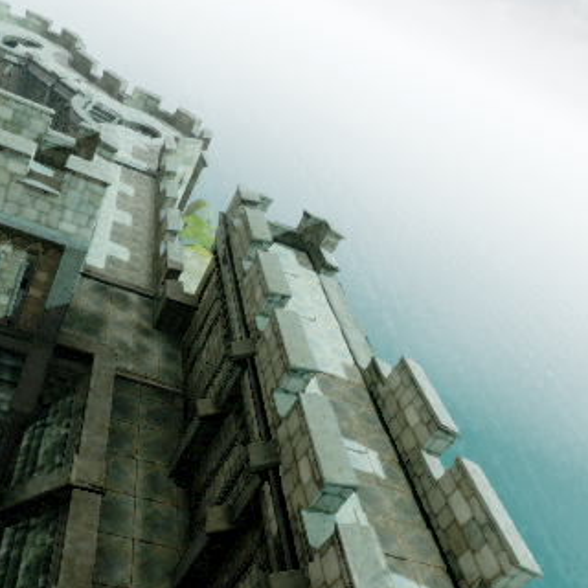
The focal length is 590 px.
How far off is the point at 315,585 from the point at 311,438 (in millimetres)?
2412

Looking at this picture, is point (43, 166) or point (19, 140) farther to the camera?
point (43, 166)

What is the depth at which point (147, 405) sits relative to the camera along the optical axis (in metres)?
18.1

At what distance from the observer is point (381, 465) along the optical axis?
1340 centimetres

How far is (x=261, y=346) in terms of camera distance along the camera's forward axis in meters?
14.2

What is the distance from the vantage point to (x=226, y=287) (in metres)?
18.2

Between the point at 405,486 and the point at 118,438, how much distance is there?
800 centimetres

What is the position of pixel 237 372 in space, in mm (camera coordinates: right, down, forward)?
(-1507, 1981, 14867)

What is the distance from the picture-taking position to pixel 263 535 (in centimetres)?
1153

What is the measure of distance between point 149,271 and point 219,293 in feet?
23.8

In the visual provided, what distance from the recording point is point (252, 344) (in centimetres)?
1460

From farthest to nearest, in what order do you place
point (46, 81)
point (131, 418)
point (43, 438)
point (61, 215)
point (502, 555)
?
point (46, 81) > point (131, 418) > point (43, 438) > point (61, 215) > point (502, 555)

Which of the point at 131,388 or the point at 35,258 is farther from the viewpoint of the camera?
the point at 131,388

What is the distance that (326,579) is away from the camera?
9.03 m

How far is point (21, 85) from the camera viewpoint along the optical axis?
43.5 meters

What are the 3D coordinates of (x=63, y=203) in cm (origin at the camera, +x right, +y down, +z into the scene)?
(-619, -244, 1490)

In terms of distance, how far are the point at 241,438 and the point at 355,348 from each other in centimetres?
489

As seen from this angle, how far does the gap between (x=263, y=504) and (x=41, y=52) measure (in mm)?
46298

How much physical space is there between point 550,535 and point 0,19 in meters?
72.3

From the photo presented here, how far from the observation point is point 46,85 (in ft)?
136

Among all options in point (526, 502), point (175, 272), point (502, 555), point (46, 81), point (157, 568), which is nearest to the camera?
point (502, 555)

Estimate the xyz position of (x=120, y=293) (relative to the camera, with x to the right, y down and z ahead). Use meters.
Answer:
(-6.94, -0.04, 22.43)

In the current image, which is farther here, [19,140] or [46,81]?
[46,81]
